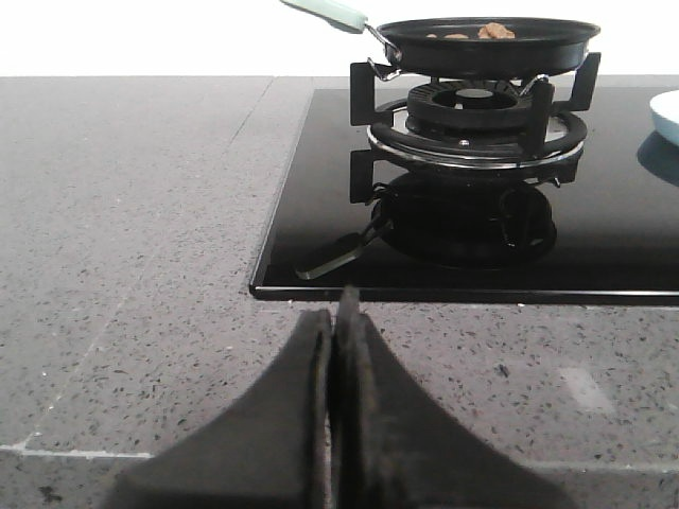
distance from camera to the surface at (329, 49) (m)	0.681
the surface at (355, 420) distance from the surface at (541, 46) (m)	0.316
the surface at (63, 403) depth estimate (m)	0.191
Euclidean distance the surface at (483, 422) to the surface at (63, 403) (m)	0.150
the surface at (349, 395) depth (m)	0.095
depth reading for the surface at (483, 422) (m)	0.180
